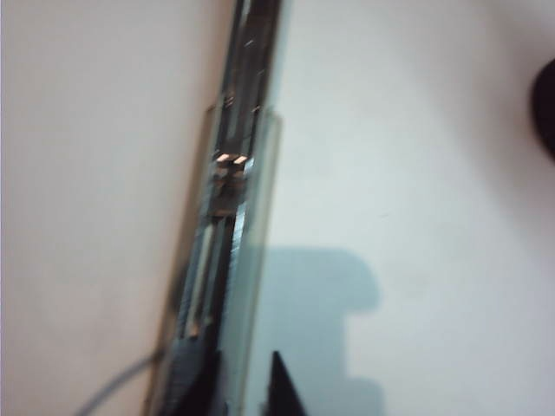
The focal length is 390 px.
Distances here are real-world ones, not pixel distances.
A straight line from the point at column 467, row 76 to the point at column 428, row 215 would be 8 centimeters long.
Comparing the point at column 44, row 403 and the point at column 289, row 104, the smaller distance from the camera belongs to the point at column 44, row 403.
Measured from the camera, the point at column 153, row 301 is 17 centimeters away.
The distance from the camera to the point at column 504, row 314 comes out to 18 centimeters.
